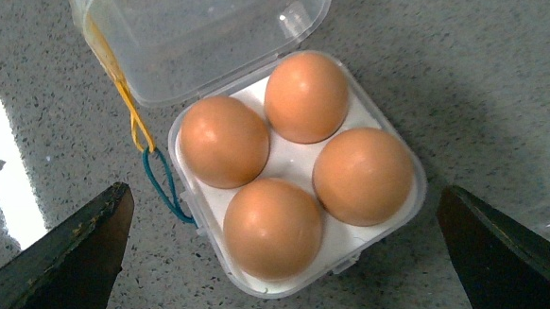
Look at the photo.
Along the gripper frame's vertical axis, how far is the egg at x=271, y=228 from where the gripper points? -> 4.1 cm down
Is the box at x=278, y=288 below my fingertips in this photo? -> yes
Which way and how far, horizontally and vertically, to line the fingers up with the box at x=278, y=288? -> 0.4 cm right and 7.0 cm down
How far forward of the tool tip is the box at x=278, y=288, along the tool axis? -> around 2.0 cm
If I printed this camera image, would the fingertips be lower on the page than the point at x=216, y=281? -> no
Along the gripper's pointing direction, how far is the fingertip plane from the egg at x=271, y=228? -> around 2.6 cm
